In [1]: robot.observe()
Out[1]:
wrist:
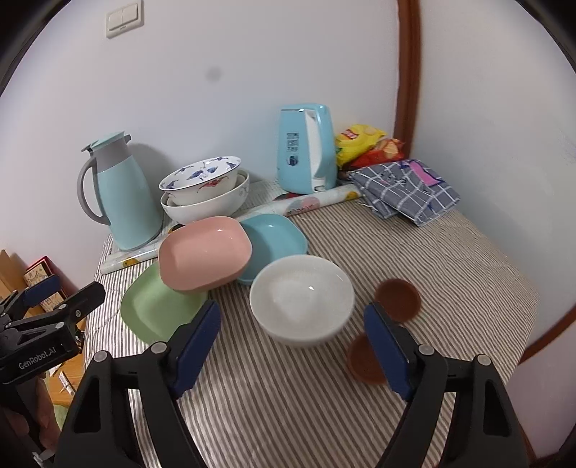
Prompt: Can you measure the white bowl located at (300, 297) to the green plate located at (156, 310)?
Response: About 23 cm.

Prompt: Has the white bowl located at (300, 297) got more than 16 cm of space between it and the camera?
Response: Yes.

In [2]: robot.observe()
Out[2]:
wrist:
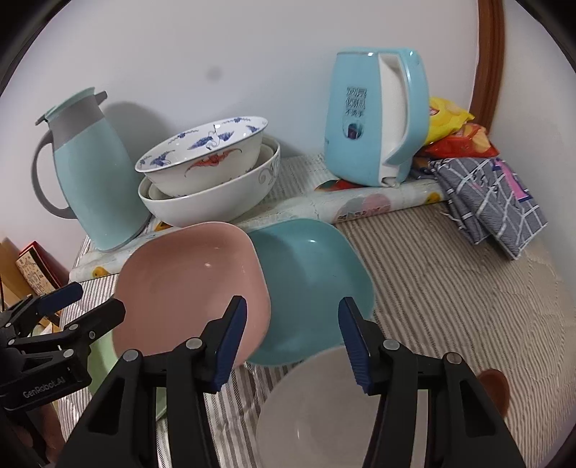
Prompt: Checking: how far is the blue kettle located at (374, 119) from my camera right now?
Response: About 23 cm.

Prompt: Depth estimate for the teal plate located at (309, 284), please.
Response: About 22 cm.

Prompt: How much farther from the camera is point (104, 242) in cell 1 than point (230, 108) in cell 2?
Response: 12 cm.

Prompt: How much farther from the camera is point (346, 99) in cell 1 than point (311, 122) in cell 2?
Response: 18 cm.

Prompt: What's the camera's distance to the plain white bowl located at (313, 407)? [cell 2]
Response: About 14 cm.

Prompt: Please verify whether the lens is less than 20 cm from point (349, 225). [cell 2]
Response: No.

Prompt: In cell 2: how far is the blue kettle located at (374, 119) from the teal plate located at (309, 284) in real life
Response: About 22 cm.

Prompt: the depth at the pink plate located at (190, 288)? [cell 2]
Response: About 20 cm.

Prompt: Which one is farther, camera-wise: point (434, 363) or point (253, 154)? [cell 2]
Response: Point (253, 154).

